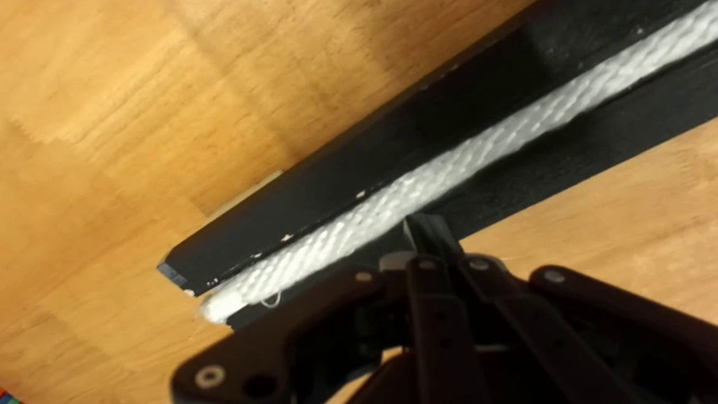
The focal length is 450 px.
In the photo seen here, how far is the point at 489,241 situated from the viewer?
0.271m

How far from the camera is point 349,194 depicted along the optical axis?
192 millimetres

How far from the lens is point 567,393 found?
0.249ft

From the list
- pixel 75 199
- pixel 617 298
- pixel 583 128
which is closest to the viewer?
pixel 617 298

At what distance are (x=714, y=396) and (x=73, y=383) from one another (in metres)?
0.475

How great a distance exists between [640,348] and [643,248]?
18.6cm

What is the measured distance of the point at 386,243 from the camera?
0.203 metres

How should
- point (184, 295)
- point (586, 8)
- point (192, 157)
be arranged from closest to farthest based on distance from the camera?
point (586, 8) < point (192, 157) < point (184, 295)

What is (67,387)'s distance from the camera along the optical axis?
412 mm

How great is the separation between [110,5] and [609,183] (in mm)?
268

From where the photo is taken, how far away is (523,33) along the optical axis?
5.97 inches

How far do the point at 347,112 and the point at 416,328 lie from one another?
160 mm

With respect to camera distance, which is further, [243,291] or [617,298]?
[243,291]

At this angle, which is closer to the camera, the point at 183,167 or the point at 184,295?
the point at 183,167

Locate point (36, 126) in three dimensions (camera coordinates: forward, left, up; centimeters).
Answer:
(26.1, 18.9, 4.4)

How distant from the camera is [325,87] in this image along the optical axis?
22.9cm

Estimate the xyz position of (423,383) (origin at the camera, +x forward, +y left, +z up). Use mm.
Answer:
(76, -11, -30)

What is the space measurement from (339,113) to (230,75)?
5.9 cm

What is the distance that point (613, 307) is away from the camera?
109 millimetres

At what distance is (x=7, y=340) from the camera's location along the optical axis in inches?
15.04

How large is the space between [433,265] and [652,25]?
10.5 cm

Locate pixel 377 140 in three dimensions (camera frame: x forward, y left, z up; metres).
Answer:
(0.178, -0.007, 0.024)
